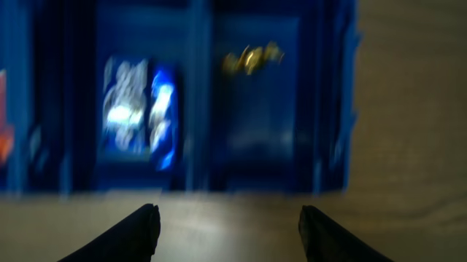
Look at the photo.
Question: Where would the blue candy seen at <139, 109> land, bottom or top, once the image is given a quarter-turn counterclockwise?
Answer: Bottom

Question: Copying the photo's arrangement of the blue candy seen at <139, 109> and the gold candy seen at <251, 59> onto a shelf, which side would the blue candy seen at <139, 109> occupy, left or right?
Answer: Left

